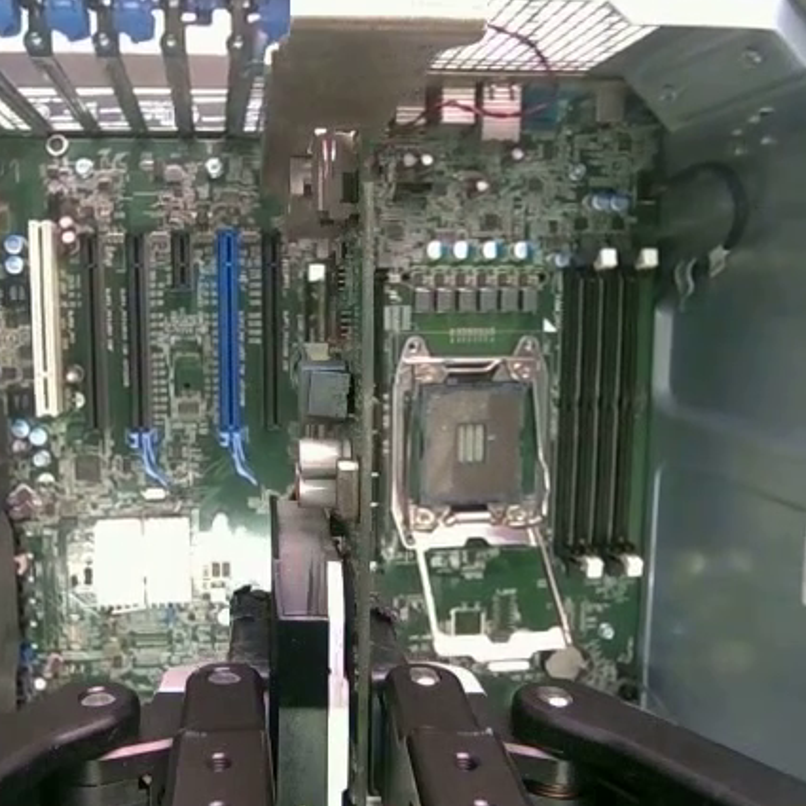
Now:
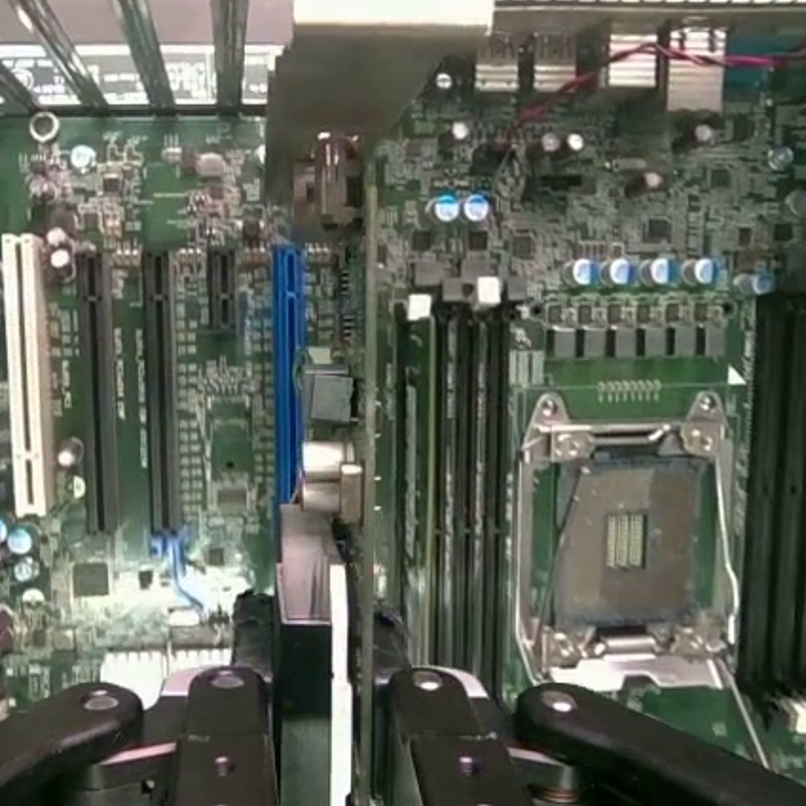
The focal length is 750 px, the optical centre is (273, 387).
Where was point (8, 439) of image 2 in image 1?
[31, 364]
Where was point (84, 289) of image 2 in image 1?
[85, 259]
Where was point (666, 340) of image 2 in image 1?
[496, 299]
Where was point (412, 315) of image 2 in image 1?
[311, 278]
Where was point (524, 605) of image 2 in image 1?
[398, 489]
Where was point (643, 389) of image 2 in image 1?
[482, 334]
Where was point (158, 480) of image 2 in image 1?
[136, 395]
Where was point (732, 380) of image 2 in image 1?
[547, 328]
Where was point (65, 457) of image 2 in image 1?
[71, 377]
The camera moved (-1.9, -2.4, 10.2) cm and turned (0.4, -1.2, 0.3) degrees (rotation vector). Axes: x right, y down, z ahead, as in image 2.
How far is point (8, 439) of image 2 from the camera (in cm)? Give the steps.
Same point in image 1: (31, 364)
Lens distortion: small
With the camera's turn undone = (31, 364) rotated by (-0.4, 1.2, -0.3) degrees = (48, 371)
Parallax in y = 371 - 439 = -68 px
Pixels from centre = 371 - 387 = -16 px
Depth = (focal length * move down - pixels from centre * move ahead) / parallax = (750 * (-2.4) - (-16) * 10.2) / (-68) = (-1800 - (-163.2)) / (-68) = -1636.8 / (-68) = 24.1 cm
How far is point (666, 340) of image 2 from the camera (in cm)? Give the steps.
Same point in image 1: (496, 299)
Lens distortion: small
With the camera's turn undone = (496, 299) rotated by (-0.4, 1.2, -0.3) degrees = (513, 303)
Parallax in x = 513 - 666 = -153 px
Pixels from centre = 513 - 273 = 240 px
Depth = (focal length * move right - pixels from centre * move ahead) / parallax = (750 * (-1.9) - 240 * 10.2) / (-153) = (-1425 - 2448) / (-153) = -3873 / (-153) = 25.3 cm
